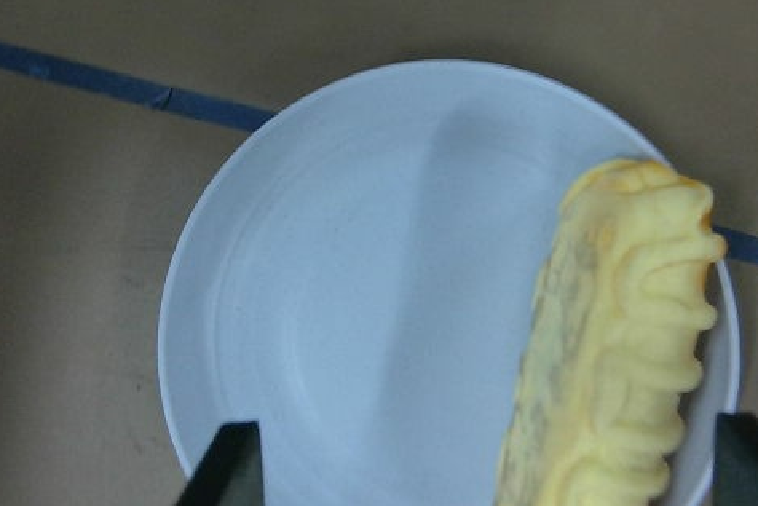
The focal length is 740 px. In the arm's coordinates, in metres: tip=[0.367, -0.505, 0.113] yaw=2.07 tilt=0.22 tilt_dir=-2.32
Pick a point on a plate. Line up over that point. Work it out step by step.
Plate: pixel (358, 256)
Going straight down, the gripper lands at: (483, 349)
Error right in the image ≈ -0.046 m
Error up in the image ≈ 0.035 m
Image right, in the arm's axes = (cos(yaw), sin(yaw)) = (cos(2.07), sin(2.07)) = (-0.479, 0.878)
Image up, in the arm's axes = (-sin(yaw), cos(yaw)) = (-0.878, -0.479)
Move = error right * image right + error up * image up = -0.046 * (-0.479, 0.878) + 0.035 * (-0.878, -0.479) = (-0.009, -0.057) m
Goal = tip + move = (0.367, -0.505) + (-0.009, -0.057) = (0.358, -0.562) m
Distance to move = sqrt((-0.009)^2 + (-0.057)^2) = 0.058 m
Lined up to begin with (within 0.02 m)? 0.058 >= 0.02, so no
